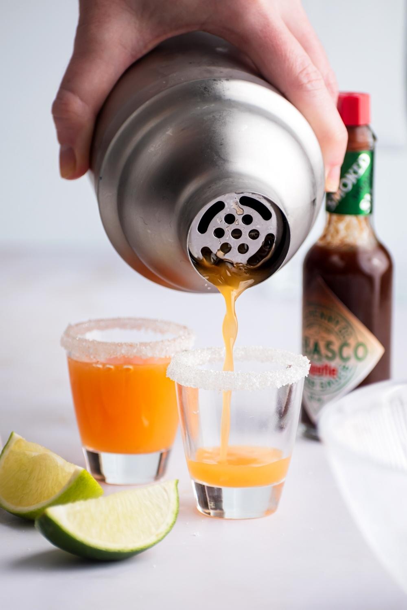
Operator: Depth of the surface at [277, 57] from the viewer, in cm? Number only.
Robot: 48.0
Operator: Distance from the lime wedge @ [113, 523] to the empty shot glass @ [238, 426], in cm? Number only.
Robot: 6.7
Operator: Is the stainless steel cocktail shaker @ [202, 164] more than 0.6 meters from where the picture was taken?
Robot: no
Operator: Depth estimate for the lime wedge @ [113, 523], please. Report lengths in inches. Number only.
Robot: 16.5
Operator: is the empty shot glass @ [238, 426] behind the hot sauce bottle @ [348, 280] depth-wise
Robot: no
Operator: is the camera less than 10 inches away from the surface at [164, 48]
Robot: no
